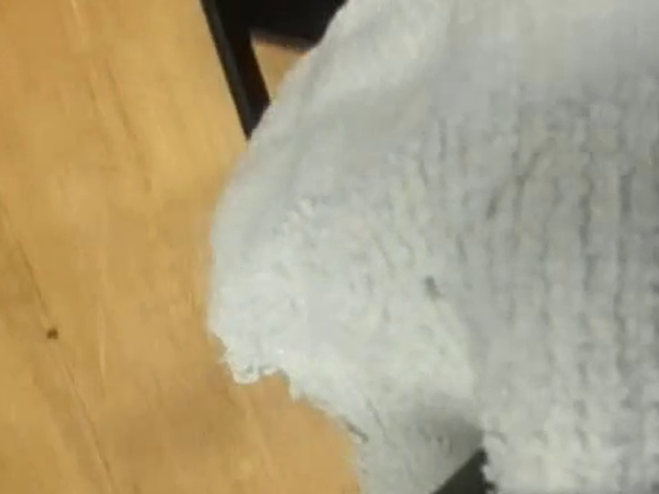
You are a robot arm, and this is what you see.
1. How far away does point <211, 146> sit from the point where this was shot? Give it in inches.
About 17.4 inches from the camera.
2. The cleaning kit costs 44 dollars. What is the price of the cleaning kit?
The cleaning kit costs 44 dollars.
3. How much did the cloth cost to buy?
The photo can't show what the cloth cost, so I can't tell.
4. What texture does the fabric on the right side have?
It has a ribbed texture with rows of raised, bumpy lines.
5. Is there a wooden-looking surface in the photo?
Yes, there is.
